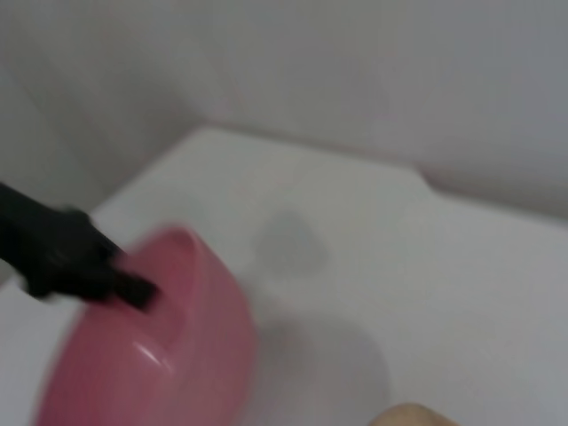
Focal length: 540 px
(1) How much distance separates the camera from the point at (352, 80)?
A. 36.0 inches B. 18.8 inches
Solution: B
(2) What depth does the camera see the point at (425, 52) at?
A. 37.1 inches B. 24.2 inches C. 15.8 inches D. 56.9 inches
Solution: C
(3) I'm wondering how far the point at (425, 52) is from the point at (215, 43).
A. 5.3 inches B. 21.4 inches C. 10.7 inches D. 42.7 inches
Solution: C
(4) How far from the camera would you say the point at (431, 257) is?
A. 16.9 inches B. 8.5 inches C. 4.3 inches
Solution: A
